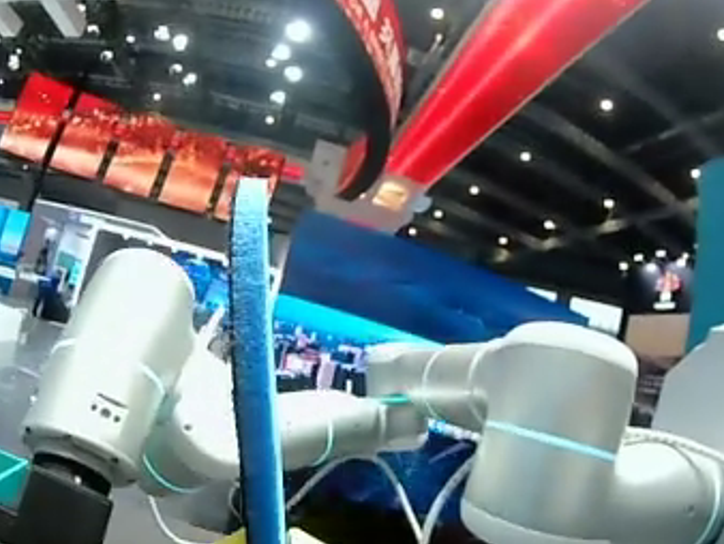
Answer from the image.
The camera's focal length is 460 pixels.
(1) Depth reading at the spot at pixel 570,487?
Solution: 1ft
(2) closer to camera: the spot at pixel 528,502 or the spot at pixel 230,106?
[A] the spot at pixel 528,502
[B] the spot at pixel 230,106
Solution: [A] the spot at pixel 528,502
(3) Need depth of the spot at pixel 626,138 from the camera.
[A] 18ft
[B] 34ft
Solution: [A] 18ft
